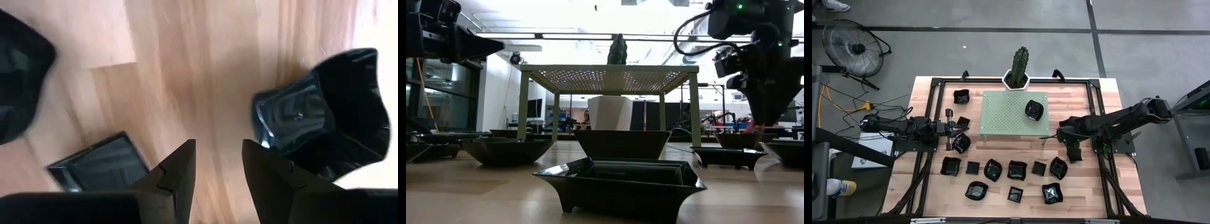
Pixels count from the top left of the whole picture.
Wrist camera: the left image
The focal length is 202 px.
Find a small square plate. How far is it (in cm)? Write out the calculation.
Location: (99, 162)
Opposite edges: (63, 188), (138, 153)
Size in pixels = √((138 − 63)² + (188 − 153)²) = 83 px
Physical size ≈ 6.3 cm
Distance from the camera = focal length × physical size ÷ size in pixels = 202 × 6.3 ÷ 83 = 15.3 cm
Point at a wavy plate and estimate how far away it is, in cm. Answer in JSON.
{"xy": [323, 109], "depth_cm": 15.4}
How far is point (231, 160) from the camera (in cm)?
16.4
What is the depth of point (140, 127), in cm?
14.6
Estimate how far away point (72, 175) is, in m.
0.148
